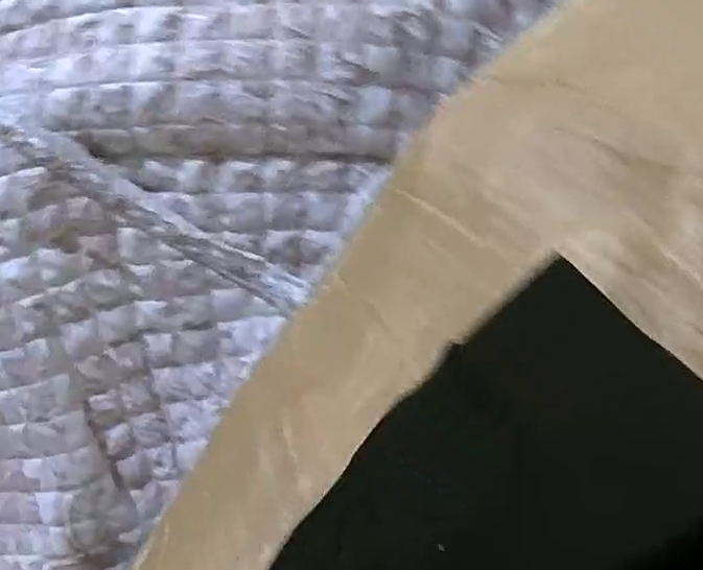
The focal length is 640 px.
If you stretched a string from the spot at pixel (x=699, y=492) straight to the spot at pixel (x=635, y=90), how long would it be? Reply in plain English.

approx 201 millimetres

Please compute the straight-line distance between the spot at pixel (x=183, y=40) and the spot at pixel (x=238, y=57). Reply in plain English.

Around 44 millimetres.

Estimate the camera's range to the spot at pixel (x=635, y=90). Reply in plain English.

Its depth is about 265 millimetres.

What's the camera depth reading for the spot at pixel (x=450, y=281)? Reply in plain English.

About 302 millimetres.

The spot at pixel (x=450, y=281) and the spot at pixel (x=604, y=41): distance? Reply in plain English.

I get 163 millimetres.

